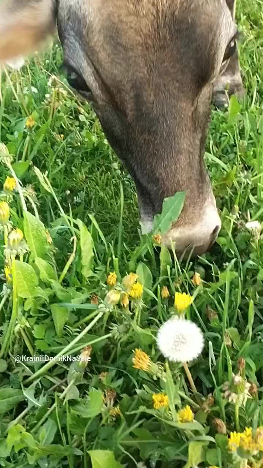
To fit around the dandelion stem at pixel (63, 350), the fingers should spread 0.2 inches.
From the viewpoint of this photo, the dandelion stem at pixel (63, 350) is 31.2 inches away.
